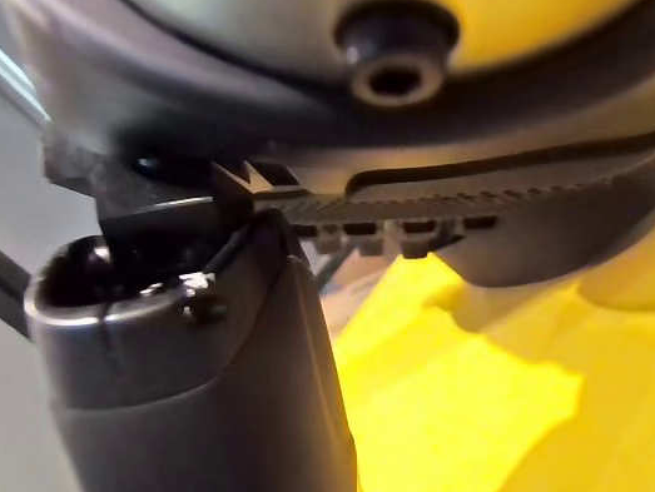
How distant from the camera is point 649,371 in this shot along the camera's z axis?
114 millimetres

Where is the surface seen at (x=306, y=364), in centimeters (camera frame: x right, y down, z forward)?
(-0.4, 2.1, 6.5)

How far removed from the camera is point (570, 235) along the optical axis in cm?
14.2

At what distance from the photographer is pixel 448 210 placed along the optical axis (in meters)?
0.079

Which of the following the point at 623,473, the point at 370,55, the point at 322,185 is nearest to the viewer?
the point at 370,55

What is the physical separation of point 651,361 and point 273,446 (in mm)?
129

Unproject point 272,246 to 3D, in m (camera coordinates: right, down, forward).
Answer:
(-0.009, 0.000, 0.064)

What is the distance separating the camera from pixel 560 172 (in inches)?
2.56

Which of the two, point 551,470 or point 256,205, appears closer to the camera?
point 256,205

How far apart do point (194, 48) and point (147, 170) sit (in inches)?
0.85

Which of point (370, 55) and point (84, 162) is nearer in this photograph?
point (370, 55)

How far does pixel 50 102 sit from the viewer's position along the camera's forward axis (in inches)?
2.53

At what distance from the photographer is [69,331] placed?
0.150 feet

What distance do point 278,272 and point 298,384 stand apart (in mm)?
19

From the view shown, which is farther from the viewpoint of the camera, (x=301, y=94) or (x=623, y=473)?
(x=623, y=473)

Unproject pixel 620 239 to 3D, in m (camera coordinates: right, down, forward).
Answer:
(0.115, -0.003, 0.140)

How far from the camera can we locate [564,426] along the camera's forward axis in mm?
122

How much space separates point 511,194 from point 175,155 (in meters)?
0.062

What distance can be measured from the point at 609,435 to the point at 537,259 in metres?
0.068

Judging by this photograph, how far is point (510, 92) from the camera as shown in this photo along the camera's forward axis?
0.053 meters

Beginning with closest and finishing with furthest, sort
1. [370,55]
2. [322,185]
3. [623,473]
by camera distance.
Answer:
1. [370,55]
2. [322,185]
3. [623,473]

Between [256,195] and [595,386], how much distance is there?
0.430ft

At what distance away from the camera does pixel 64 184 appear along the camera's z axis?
0.237 feet
